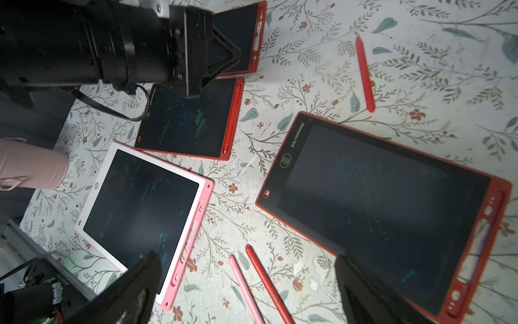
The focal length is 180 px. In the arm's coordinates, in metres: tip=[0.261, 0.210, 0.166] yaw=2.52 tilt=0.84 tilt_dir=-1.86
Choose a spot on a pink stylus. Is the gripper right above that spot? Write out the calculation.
Pink stylus: pixel (243, 289)
Spot straight below the gripper: (293, 240)
Offset right in the image ≈ -0.067 m
Offset up in the image ≈ -0.056 m
Image right, in the arm's axes = (cos(yaw), sin(yaw)) = (cos(2.52), sin(2.52)) = (-0.813, 0.582)
Image up, in the arm's axes = (-sin(yaw), cos(yaw)) = (-0.582, -0.813)
Move = offset right × image right + offset up × image up = -0.067 × (-0.813, 0.582) + (-0.056) × (-0.582, -0.813) = (0.087, 0.007) m
New position = tip + move = (0.261, 0.210) + (0.087, 0.007) = (0.348, 0.217) m
Distance to move = √(0.087² + 0.007²) = 0.087 m
Lined up (within 0.02 m)? 0.087 ≥ 0.02, so no
